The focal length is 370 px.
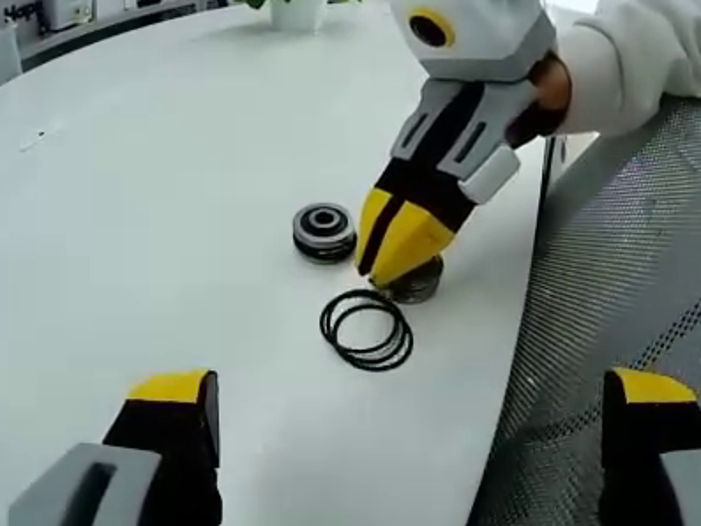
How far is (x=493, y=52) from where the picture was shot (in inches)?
5.87

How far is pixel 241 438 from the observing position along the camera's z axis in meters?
0.162

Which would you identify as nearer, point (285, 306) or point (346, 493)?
point (346, 493)

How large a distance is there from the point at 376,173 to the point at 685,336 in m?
0.271

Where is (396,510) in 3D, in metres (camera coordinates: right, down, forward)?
(0.014, 0.111, 0.140)

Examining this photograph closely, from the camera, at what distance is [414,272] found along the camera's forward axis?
8.62 inches

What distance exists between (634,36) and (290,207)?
285 millimetres

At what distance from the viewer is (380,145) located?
363 mm

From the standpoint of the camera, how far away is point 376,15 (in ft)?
3.443

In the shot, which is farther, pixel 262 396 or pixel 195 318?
pixel 195 318

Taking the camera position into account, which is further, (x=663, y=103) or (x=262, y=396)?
(x=663, y=103)

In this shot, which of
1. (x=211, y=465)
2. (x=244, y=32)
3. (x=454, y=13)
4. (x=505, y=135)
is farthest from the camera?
(x=244, y=32)

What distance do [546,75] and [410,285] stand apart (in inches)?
5.68

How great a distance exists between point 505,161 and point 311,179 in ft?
0.606

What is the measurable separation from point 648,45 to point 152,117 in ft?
1.693

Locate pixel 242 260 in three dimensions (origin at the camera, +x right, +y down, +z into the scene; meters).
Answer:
(-0.072, 0.000, 0.244)

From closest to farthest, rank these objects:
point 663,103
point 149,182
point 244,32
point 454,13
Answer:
point 454,13 → point 663,103 → point 149,182 → point 244,32

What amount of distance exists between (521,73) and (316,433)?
0.204 meters

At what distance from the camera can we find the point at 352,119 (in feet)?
1.335

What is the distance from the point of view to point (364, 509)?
0.461 ft

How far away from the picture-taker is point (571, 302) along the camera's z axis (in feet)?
0.744

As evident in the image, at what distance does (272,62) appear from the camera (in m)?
0.565

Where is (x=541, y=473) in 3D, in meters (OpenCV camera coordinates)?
(0.095, 0.121, 0.162)
